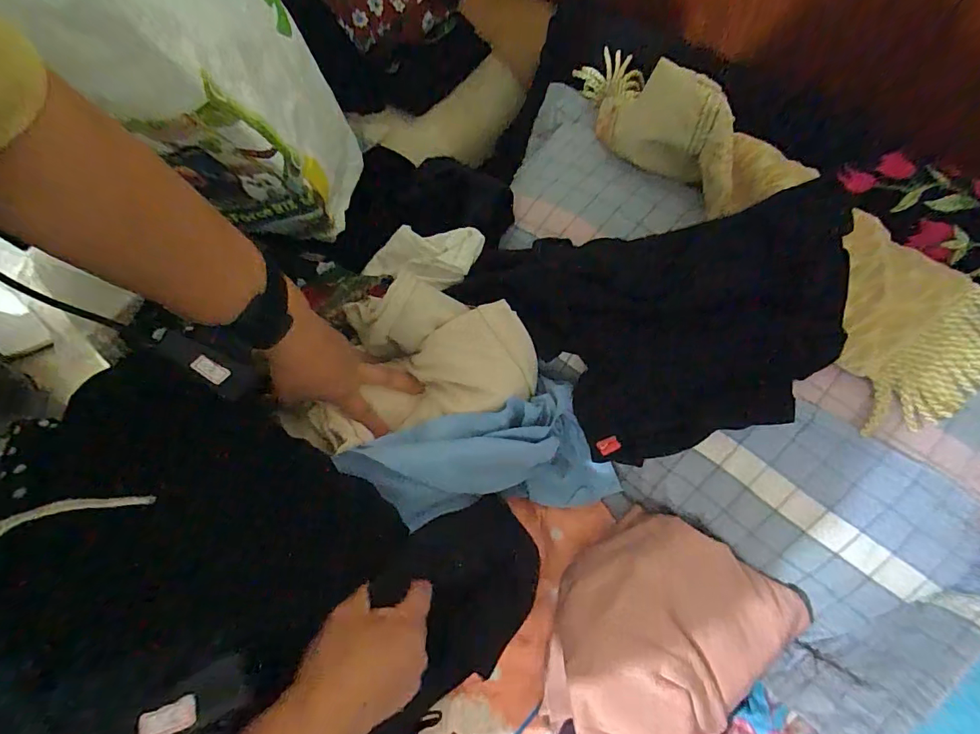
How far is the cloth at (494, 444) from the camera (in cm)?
46.4
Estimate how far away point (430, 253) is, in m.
0.529
